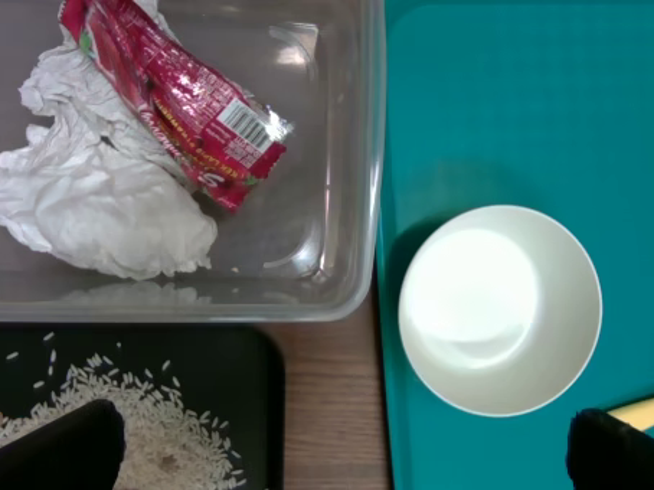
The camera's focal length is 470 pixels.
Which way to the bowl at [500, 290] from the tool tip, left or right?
right
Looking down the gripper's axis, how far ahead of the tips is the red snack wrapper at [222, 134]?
19.5 cm
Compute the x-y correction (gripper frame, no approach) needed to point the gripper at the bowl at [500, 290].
right by 10.0 cm / down by 7.9 cm
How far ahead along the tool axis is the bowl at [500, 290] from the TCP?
19.5 cm
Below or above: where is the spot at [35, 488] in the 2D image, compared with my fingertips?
below
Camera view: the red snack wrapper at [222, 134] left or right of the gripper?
left
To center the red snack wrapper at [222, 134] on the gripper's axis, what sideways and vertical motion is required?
left by 7.0 cm / up by 2.1 cm
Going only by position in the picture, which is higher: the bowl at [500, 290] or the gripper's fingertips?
the bowl at [500, 290]
